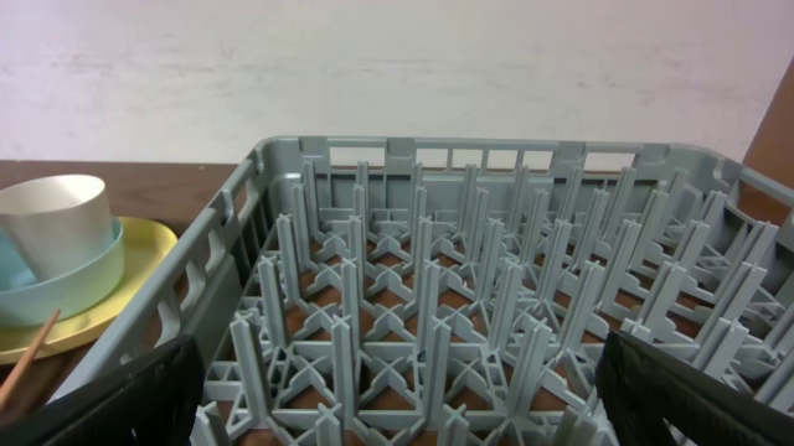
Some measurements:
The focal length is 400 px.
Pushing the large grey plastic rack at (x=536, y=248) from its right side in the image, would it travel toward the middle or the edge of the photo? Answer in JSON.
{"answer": "the middle"}
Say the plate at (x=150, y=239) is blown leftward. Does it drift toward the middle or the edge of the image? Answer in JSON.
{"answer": "the edge"}
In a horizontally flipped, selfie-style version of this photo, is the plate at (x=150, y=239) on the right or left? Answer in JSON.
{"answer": "right"}
